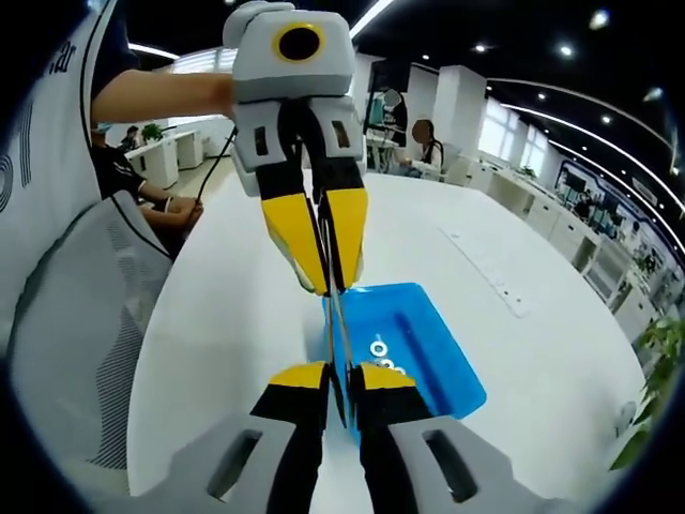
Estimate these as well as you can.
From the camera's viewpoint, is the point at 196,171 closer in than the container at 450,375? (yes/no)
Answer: no
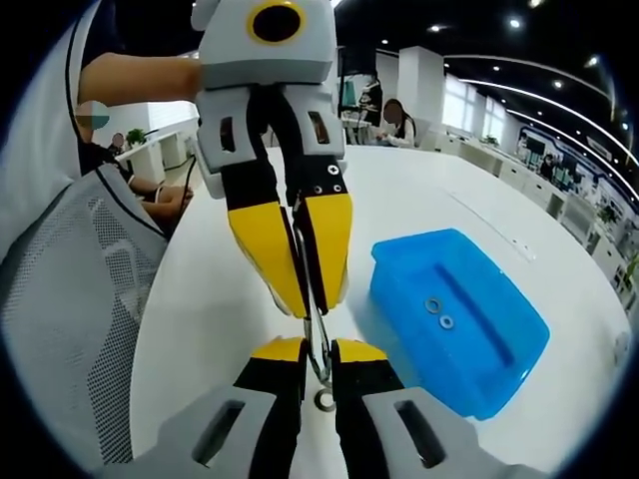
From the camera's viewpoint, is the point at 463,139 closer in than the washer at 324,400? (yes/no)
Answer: no
